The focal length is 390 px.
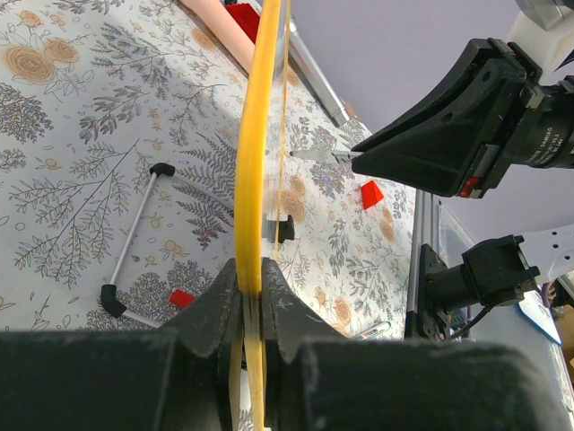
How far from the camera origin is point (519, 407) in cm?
3.1

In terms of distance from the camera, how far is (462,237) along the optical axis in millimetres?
880

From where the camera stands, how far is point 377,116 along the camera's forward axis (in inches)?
31.98

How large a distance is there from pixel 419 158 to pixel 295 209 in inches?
8.68

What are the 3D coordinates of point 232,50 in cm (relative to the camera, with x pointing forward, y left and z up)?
(54.4, 7.8, 23.4)

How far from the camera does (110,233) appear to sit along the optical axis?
30.1 centimetres

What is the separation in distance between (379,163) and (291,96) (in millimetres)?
361

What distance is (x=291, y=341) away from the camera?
72mm

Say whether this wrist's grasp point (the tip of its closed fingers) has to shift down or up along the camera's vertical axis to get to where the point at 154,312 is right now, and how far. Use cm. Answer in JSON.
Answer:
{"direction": "down", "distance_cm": 5.6}

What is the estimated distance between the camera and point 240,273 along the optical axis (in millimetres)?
104

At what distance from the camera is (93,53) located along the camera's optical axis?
1.229 feet

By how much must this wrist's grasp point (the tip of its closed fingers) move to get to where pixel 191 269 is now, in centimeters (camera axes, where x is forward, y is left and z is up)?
(19.2, 7.2, -2.8)

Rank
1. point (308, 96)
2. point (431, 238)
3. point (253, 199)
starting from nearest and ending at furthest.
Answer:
point (253, 199)
point (308, 96)
point (431, 238)

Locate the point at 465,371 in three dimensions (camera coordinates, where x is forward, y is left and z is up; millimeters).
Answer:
(32, -15, -13)

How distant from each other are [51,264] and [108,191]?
81 mm

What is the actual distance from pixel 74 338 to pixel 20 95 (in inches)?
13.79

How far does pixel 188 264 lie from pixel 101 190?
0.10m

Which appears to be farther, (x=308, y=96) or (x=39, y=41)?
(x=308, y=96)

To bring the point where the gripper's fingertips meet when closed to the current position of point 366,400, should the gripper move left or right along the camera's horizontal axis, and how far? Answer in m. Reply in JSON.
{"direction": "right", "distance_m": 0.020}

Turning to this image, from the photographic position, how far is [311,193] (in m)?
0.54

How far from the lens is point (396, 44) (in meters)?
0.72

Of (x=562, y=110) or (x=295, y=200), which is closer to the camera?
(x=562, y=110)

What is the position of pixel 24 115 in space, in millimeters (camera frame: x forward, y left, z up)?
(294, 212, 81)

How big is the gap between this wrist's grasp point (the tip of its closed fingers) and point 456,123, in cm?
19.6

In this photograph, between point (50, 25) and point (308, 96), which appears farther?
point (308, 96)

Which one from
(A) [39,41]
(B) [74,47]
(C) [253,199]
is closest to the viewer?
(C) [253,199]

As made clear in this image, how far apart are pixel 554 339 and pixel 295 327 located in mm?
1147
